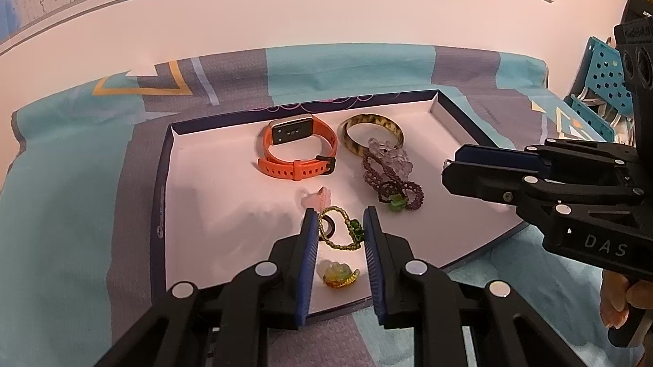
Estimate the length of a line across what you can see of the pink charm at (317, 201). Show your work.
Real size ≈ 2.3 cm
Edges: (303, 208), (330, 195)
Size in the image = √((330 − 303)² + (208 − 195)²) = 30 px
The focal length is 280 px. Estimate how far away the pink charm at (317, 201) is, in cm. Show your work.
Distance = focal length × real size ÷ size in the image = 280 × 2.3 ÷ 30 = 21.5 cm
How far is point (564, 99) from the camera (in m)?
0.690
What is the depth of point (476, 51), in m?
0.433
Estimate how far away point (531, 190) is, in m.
0.100
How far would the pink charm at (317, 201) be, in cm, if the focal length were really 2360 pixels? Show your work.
Distance = focal length × real size ÷ size in the image = 2360 × 2.3 ÷ 30 = 180.9 cm
